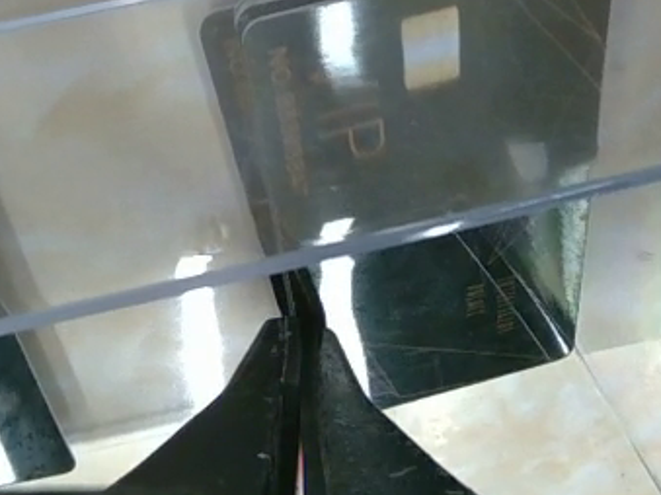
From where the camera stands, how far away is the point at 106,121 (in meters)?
0.13

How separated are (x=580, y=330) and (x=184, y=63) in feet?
0.34

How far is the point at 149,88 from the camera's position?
126 mm

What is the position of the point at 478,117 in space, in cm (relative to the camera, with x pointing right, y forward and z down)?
(2.3, 13.5, -2.1)

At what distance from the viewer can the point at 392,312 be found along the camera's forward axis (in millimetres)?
154

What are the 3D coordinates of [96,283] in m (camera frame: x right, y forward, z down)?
(-0.041, 0.144, 0.006)

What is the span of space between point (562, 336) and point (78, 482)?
107 millimetres

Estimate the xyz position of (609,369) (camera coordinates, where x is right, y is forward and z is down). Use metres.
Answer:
(0.063, 0.193, 0.028)

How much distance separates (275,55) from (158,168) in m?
0.03

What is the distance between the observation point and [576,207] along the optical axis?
0.15 m

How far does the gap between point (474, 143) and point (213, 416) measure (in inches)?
2.53

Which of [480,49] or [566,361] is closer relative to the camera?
[480,49]

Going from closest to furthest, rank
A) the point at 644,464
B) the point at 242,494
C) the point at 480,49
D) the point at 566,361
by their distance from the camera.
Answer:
the point at 242,494 < the point at 480,49 < the point at 566,361 < the point at 644,464

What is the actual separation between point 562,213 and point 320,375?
61 millimetres

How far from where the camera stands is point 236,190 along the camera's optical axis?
0.14 metres

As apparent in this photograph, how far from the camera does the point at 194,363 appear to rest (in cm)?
16.5

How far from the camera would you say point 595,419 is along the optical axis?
205 millimetres

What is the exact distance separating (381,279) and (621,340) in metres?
0.07

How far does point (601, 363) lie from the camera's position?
191mm

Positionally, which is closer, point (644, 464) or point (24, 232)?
point (24, 232)

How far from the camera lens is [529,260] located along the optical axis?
15.5 centimetres

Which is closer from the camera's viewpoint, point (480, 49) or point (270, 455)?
point (270, 455)

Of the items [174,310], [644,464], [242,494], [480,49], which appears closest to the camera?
[242,494]
